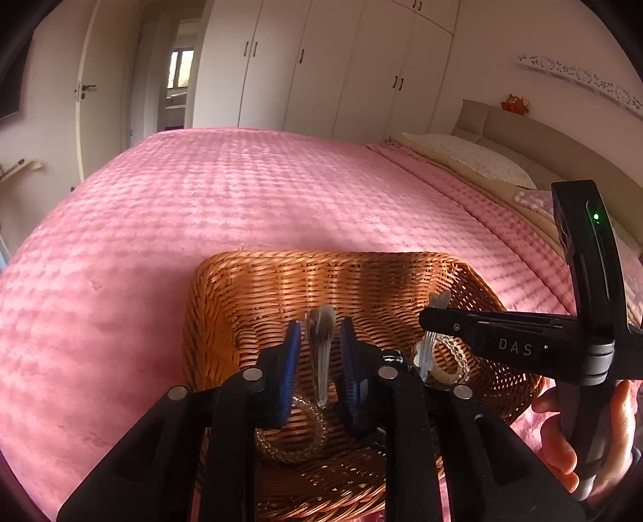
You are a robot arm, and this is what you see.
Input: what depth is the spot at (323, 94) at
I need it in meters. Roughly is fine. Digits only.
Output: 1.60
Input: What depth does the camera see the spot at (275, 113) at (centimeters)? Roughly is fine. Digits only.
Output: 161
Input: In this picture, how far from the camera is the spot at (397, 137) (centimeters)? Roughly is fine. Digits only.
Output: 131
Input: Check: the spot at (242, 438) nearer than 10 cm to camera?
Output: yes
